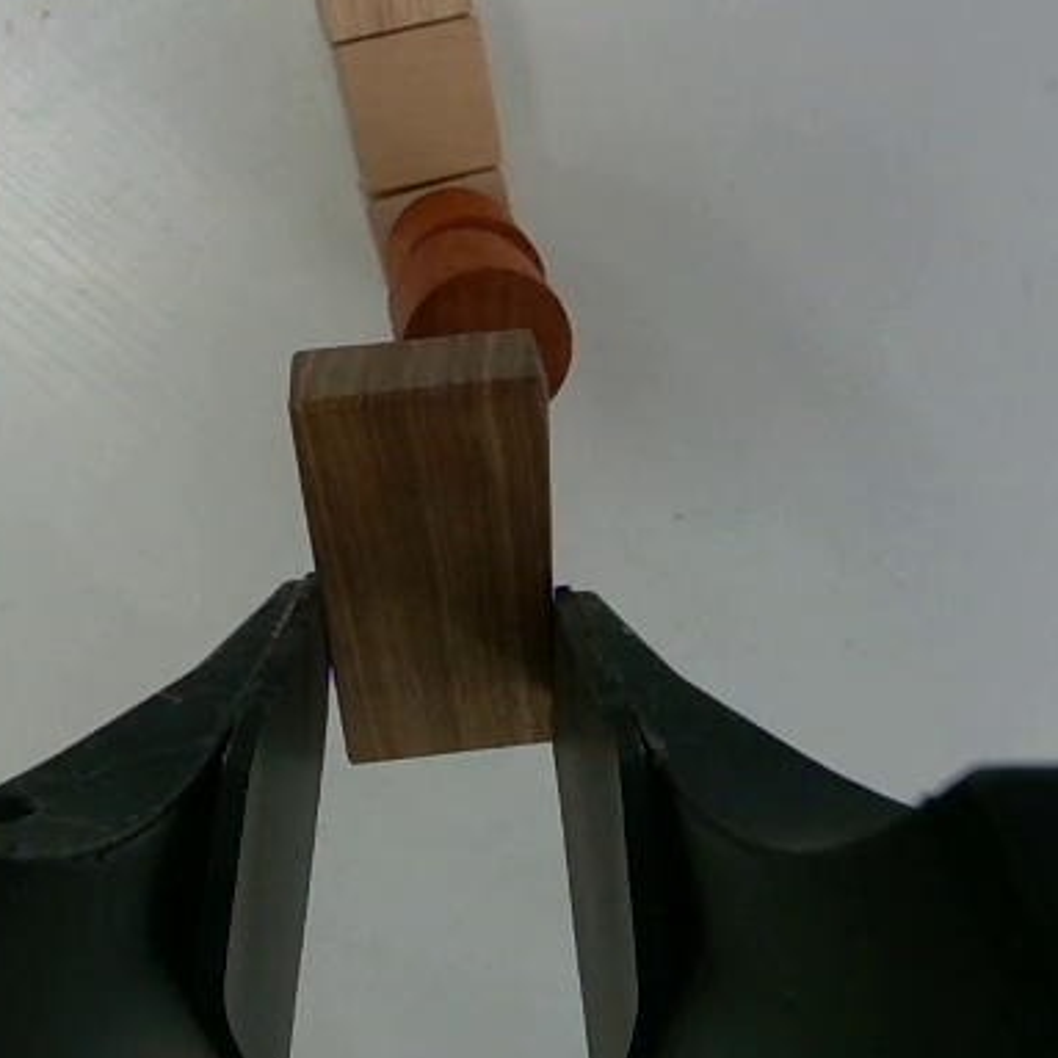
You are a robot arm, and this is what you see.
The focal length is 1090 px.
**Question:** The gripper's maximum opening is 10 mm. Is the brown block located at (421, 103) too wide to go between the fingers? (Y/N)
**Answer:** Y

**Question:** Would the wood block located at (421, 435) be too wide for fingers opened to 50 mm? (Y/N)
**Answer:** N

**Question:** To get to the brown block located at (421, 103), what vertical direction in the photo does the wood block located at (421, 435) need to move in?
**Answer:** up

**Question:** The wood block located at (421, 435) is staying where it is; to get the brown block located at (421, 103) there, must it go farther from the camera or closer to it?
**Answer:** closer

